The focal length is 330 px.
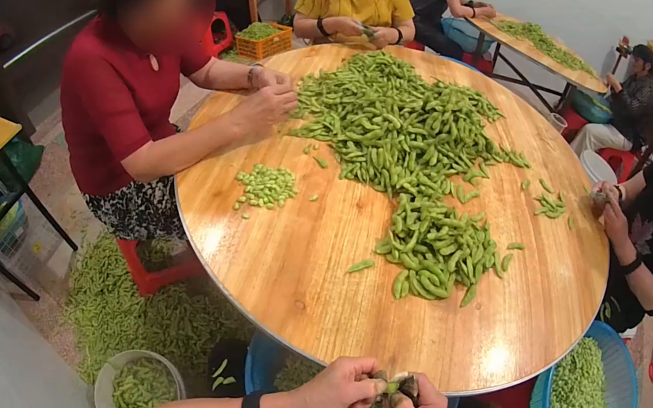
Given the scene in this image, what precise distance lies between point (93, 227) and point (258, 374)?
1436mm

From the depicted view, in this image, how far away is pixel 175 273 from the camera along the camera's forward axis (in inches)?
47.68

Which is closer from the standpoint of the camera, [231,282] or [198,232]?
[231,282]

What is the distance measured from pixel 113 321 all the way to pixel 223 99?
992 millimetres

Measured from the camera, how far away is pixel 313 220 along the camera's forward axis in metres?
0.57

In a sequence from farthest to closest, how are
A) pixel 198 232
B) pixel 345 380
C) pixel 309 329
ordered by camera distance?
pixel 198 232 > pixel 309 329 > pixel 345 380

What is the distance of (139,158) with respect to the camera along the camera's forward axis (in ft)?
1.95

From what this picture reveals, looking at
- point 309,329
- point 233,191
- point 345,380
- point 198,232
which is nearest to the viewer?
point 345,380

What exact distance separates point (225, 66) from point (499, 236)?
0.81 metres

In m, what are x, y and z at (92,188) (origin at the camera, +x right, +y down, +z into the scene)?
(-0.641, -0.058, 0.730)

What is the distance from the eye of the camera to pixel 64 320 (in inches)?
41.70

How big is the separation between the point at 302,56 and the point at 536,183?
80.7 cm

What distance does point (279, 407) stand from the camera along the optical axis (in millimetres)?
317

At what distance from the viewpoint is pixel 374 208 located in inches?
23.76

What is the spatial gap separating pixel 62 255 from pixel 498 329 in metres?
1.84

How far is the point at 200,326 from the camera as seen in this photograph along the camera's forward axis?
102.4cm

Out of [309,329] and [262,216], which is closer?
[309,329]

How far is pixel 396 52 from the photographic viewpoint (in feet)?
3.73

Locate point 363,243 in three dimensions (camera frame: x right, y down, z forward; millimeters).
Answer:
(64, 66, 550)

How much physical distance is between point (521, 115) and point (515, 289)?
0.67m

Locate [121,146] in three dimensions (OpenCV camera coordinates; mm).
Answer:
(-440, -136, 598)

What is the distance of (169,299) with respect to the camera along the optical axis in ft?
3.62
